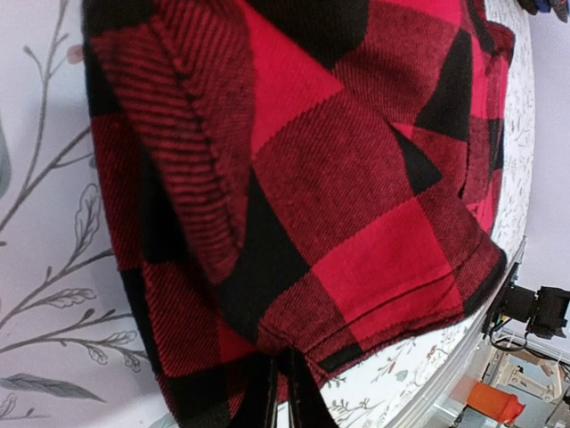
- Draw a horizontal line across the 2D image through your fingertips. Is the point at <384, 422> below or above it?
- below
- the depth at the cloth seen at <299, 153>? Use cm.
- ~7.2 cm
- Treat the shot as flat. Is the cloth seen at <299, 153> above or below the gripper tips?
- above
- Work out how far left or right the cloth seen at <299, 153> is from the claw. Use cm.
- 0.4 cm right
